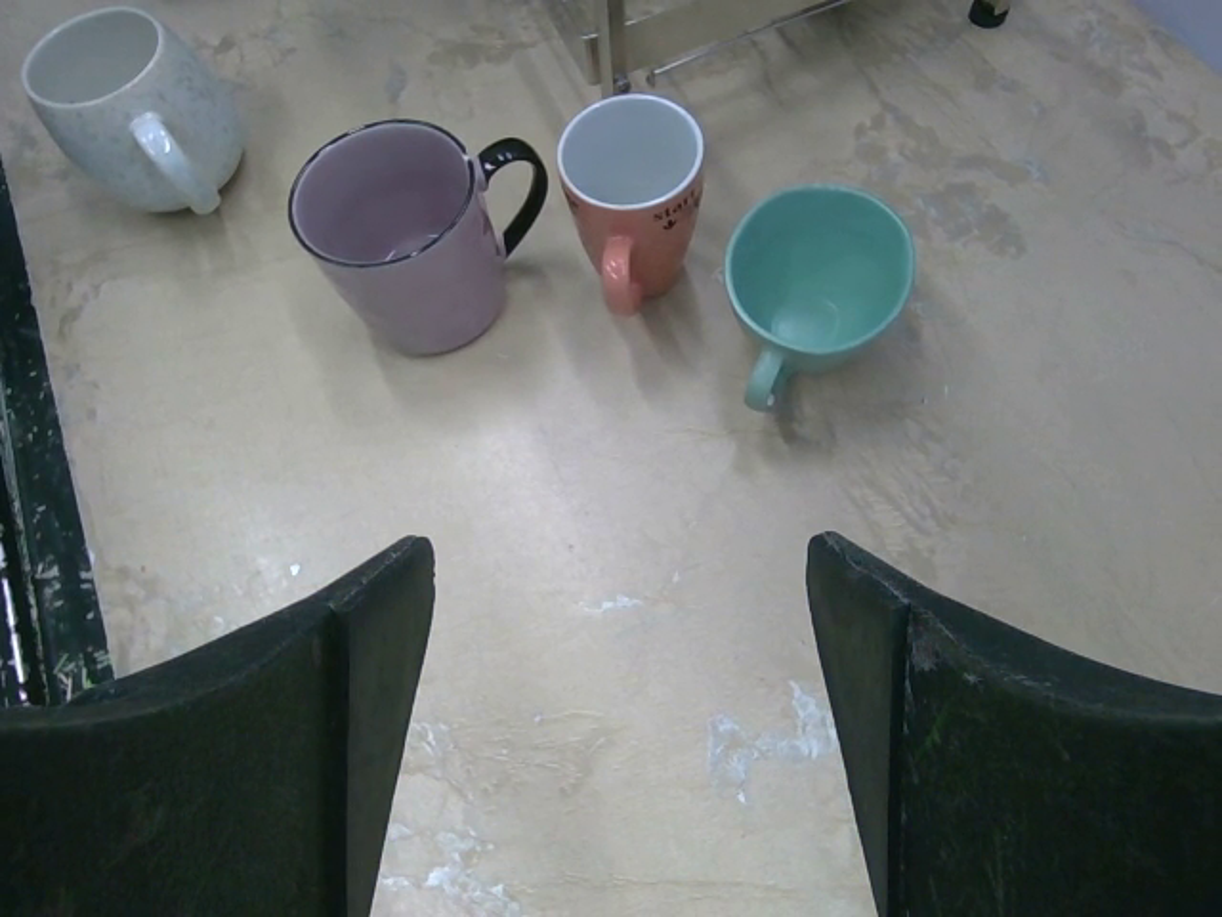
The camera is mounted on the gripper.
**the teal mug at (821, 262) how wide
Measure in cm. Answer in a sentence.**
From the image, the width of the teal mug at (821, 262) is estimated at 8.2 centimeters.

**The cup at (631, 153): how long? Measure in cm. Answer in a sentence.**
The longest side of the cup at (631, 153) is approximately 9.6 centimeters.

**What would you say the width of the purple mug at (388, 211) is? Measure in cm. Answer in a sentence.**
The true width of the purple mug at (388, 211) is 10.4 centimeters.

